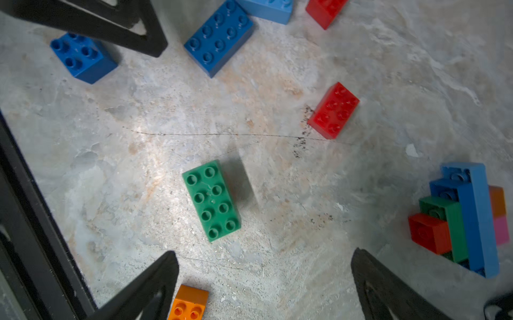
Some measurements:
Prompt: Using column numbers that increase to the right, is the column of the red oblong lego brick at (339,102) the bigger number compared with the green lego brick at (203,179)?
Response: yes

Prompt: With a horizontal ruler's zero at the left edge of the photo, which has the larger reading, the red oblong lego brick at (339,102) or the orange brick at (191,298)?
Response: the red oblong lego brick

